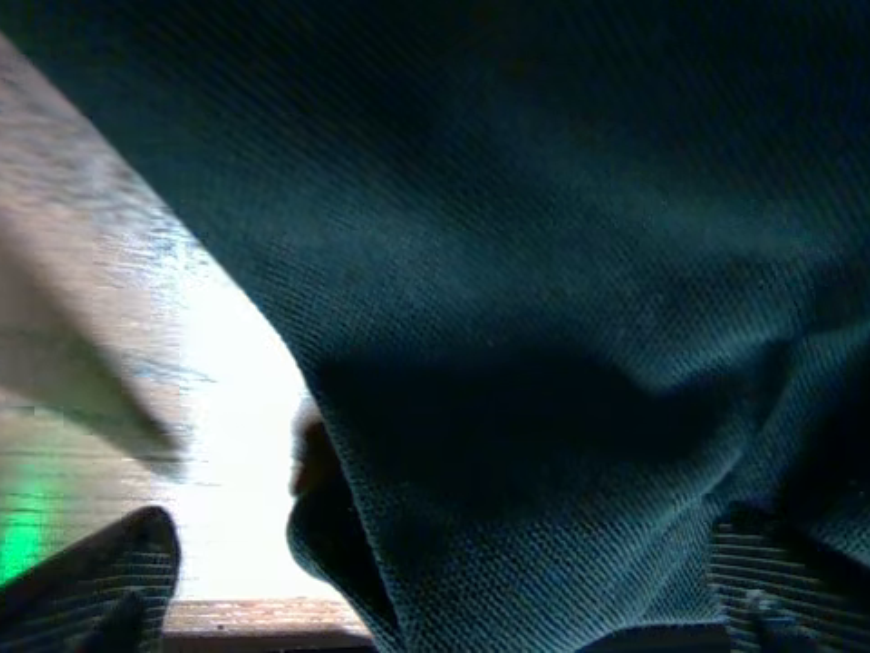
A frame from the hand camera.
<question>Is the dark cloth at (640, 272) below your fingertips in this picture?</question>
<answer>no</answer>
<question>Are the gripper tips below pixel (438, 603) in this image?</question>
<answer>no</answer>
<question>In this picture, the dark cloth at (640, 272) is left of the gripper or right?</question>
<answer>right</answer>
